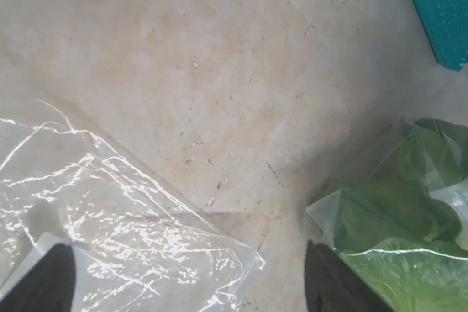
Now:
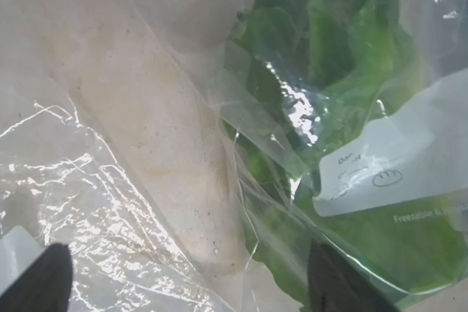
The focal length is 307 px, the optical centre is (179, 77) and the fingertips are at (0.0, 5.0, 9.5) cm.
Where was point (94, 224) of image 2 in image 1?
[111, 211]
